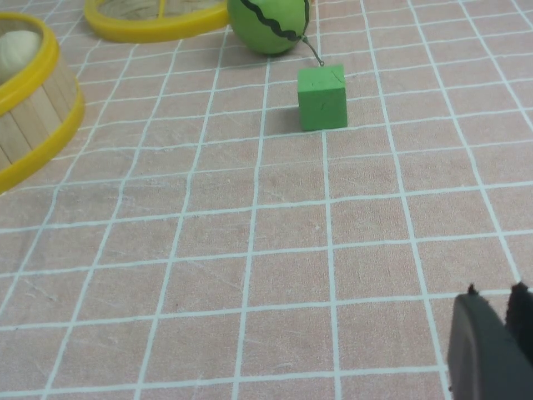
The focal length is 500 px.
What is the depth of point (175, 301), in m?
0.294
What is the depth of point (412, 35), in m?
0.491
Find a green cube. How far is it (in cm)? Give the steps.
Location: (321, 96)
Opposite edges: (319, 64), (324, 128)
Size in the image = sqrt((324 - 319)^2 + (128 - 64)^2) = 64 px
Physical size: about 5.1 cm
Depth = focal length * physical size / size in the image = 500 * 5.1 / 64 = 39.8 cm
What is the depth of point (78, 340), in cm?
28.4
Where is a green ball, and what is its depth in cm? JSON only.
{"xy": [269, 25], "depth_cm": 45.1}
